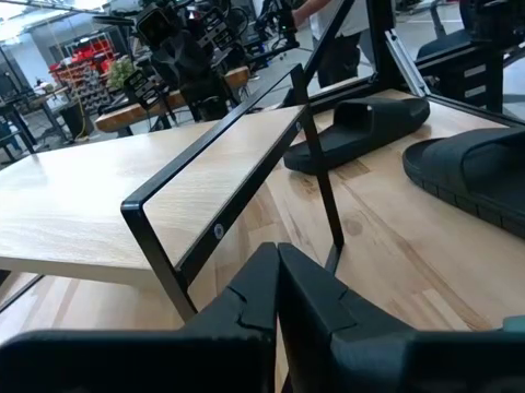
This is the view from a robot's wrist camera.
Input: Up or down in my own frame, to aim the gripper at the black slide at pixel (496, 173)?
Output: down
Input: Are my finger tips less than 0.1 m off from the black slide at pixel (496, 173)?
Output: no
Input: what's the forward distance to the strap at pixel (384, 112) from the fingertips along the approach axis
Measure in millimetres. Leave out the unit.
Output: 409
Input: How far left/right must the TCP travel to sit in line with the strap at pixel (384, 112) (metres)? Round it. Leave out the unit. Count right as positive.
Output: 0.18
